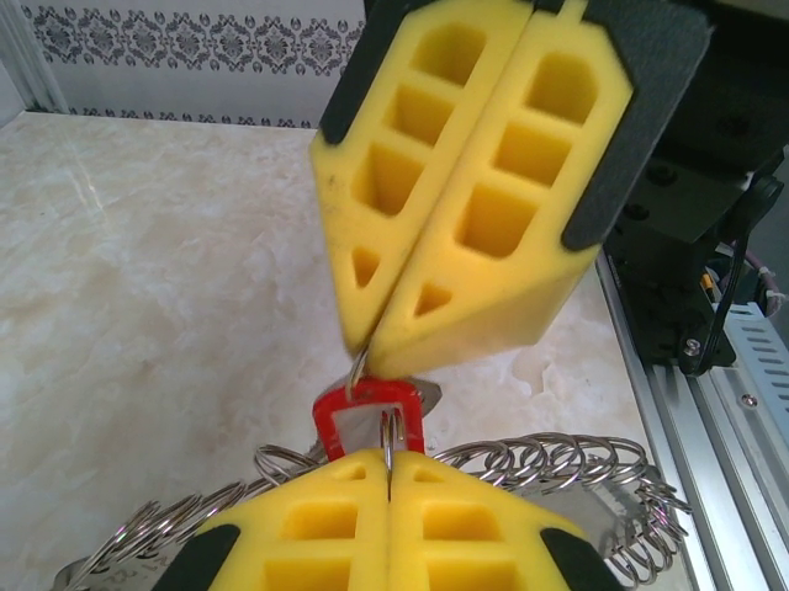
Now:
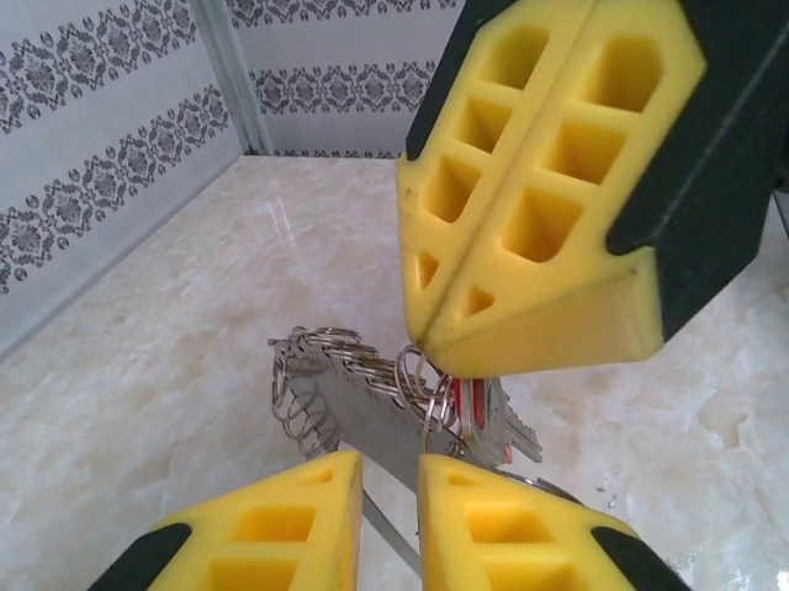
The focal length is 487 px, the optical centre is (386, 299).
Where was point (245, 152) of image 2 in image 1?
[29, 107]
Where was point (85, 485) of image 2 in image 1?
out of view
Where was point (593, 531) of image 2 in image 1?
on the gripper
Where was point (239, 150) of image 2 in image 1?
[20, 105]
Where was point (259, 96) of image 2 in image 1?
[40, 39]
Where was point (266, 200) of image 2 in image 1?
[60, 166]
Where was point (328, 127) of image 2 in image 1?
[135, 83]
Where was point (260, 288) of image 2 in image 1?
[55, 272]
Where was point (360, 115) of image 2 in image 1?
[173, 71]
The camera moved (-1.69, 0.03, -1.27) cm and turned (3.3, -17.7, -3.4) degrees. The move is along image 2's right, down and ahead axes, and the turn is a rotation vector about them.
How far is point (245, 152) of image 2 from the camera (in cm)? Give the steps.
In image 1: (29, 107)
Lens distortion: small
With the camera's turn undone = (29, 107) rotated by (-3.3, 17.7, 3.4) degrees = (236, 151)
Shift in x = 236 - 245 = -9 px, too small to triangulate
Depth by eye ≈ 84.1 cm
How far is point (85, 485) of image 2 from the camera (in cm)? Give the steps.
In image 1: out of view, so can't triangulate
Depth by eye ≈ 36.3 cm
